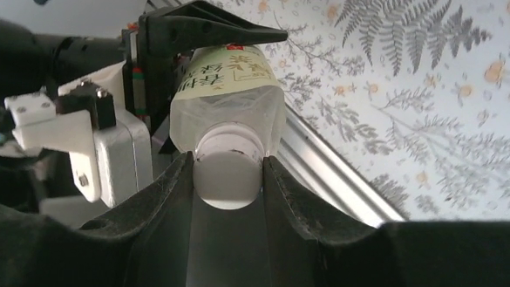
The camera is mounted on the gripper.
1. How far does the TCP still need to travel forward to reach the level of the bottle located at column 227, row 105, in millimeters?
28 mm
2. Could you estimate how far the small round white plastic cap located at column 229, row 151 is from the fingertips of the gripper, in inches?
0.7 in
